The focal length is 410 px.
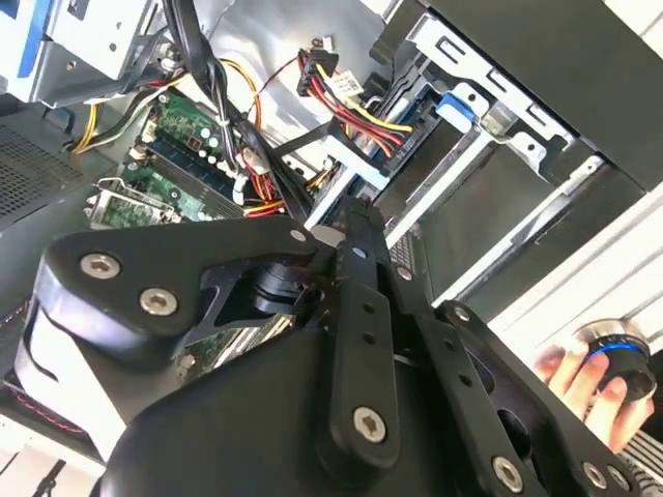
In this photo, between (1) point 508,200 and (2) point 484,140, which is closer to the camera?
(2) point 484,140

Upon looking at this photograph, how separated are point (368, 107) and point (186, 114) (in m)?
0.172

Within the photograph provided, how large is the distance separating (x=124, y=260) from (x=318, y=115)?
0.960 feet

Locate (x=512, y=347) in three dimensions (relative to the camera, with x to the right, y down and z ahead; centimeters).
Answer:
(19.5, 10.8, 43.7)

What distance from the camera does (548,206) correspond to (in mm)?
190

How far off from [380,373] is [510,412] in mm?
46

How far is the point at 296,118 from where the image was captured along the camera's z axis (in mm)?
348

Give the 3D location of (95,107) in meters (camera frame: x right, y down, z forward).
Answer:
(-0.184, -0.110, 0.320)

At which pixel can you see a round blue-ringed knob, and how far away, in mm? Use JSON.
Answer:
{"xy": [616, 348], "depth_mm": 392}

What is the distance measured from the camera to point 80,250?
0.072 metres

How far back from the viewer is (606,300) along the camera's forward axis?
0.398 metres

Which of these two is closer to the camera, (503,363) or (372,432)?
(372,432)

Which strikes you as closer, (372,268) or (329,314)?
(329,314)

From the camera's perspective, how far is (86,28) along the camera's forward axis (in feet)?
0.589

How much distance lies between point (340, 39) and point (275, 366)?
0.991ft

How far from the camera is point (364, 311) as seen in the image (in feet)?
0.290

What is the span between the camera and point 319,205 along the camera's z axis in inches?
8.85

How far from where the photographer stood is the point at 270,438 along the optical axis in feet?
0.200
